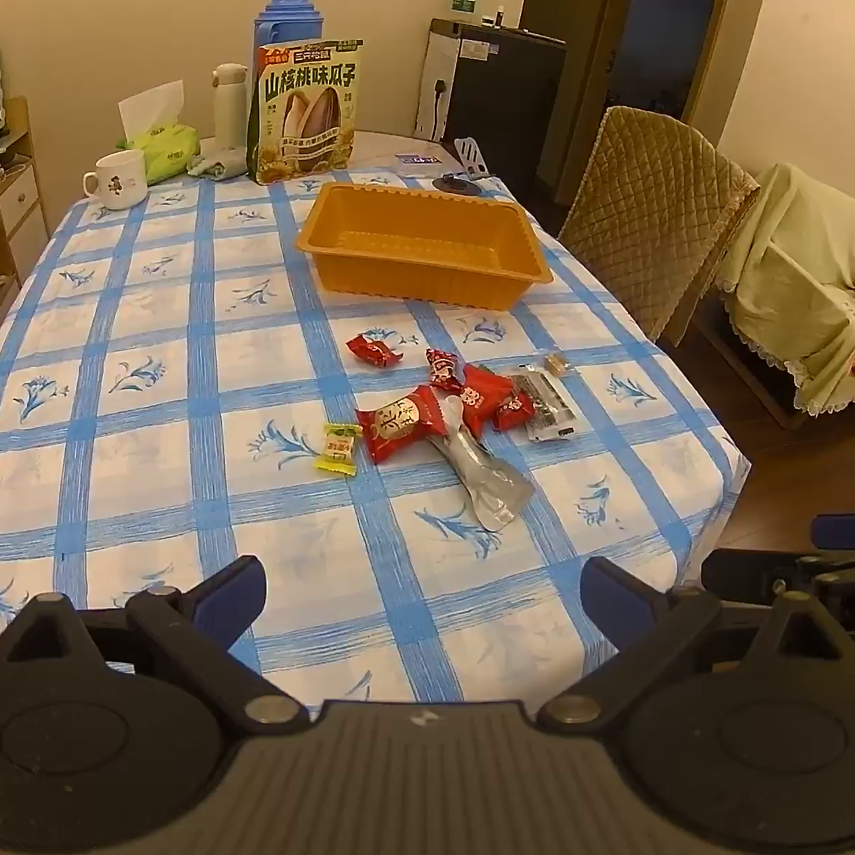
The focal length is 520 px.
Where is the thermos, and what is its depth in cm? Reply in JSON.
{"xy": [228, 97], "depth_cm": 78.7}
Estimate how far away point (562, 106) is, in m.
2.58
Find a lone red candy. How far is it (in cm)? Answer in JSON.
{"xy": [373, 349], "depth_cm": 47.2}
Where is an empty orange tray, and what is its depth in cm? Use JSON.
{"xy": [424, 266], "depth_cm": 52.1}
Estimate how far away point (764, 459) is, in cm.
160.6
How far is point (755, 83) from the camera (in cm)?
140.5
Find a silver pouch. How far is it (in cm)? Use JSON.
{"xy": [486, 477], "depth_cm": 38.8}
